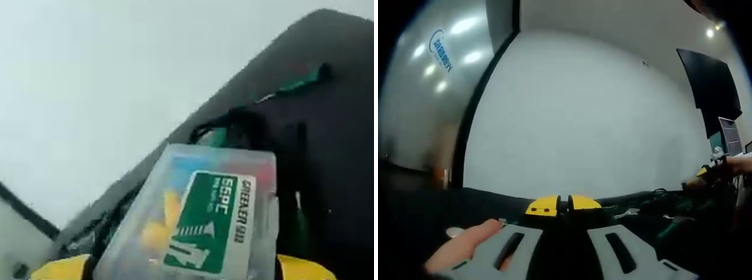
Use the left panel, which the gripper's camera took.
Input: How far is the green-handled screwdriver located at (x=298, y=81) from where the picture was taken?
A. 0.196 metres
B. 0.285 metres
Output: B
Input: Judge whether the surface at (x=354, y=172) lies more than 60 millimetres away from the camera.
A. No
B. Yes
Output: B
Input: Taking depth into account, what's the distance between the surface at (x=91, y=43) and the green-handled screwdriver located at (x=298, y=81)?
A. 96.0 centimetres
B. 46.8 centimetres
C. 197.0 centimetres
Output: B
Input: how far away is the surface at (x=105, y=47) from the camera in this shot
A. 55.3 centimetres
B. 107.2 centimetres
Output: A
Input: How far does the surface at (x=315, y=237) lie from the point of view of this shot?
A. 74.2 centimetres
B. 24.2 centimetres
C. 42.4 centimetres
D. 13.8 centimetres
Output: D
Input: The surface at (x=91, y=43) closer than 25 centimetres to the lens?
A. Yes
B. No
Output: B
